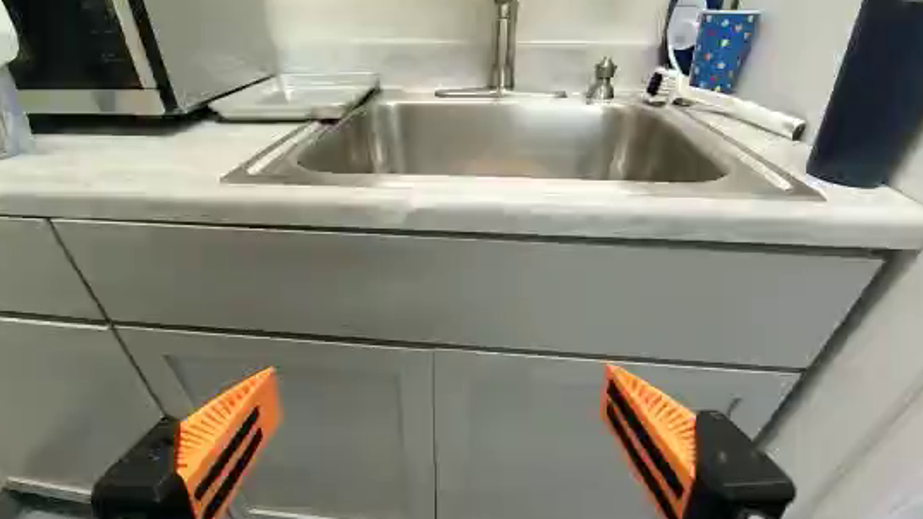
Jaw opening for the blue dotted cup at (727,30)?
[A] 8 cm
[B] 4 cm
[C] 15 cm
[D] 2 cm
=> [A]
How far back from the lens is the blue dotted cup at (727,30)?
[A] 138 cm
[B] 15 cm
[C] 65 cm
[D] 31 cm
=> [C]
